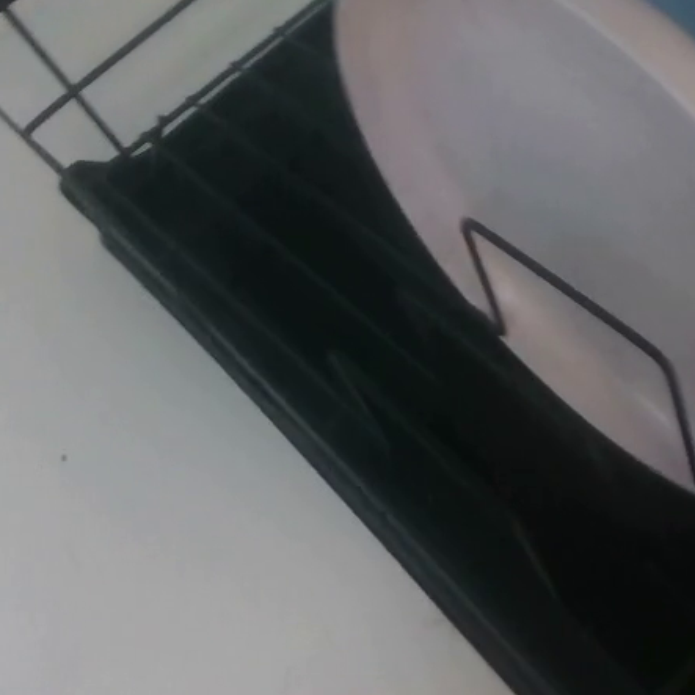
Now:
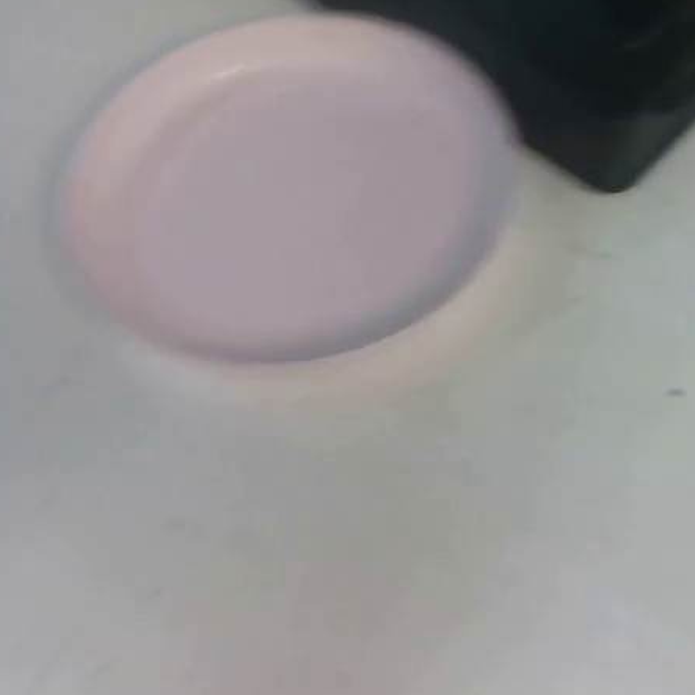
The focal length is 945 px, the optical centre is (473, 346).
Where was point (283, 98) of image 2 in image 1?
[335, 683]
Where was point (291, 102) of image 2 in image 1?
[343, 693]
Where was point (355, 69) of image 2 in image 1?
[430, 643]
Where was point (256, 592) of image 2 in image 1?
out of view
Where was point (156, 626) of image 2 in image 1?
out of view
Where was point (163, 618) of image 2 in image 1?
out of view
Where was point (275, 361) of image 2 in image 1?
out of view
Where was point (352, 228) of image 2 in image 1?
out of view
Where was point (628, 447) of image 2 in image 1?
out of view
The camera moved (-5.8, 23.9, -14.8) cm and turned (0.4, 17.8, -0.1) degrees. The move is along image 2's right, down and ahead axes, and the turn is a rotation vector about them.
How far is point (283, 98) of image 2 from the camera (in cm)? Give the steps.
In image 1: (335, 683)
Lens distortion: small
With the camera's turn undone = (335, 683) rotated by (-0.4, -17.8, 0.1) degrees = (8, 725)
Shift in y = 725 - 98 = 627 px
Pixels from centre = 725 - 346 = 379 px
Depth = (focal length · move down - pixels from centre · move ahead) / shift = (945 · 23.9 - 379 · (-14.8)) / 627 = (22585.5 - (-5609.2)) / 627 = 28194.7 / 627 = 45.0 cm
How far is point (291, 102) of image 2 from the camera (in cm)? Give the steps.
In image 1: (343, 693)
Lens distortion: small
With the camera's turn undone = (343, 693) rotated by (-0.4, -17.8, 0.1) degrees = (18, 735)
Shift in y = 735 - 102 = 633 px
Pixels from centre = 735 - 346 = 389 px
Depth = (focal length · move down - pixels from centre · move ahead) / shift = (945 · 23.9 - 389 · (-14.8)) / 633 = (22585.5 - (-5757.2)) / 633 = 28342.7 / 633 = 44.8 cm
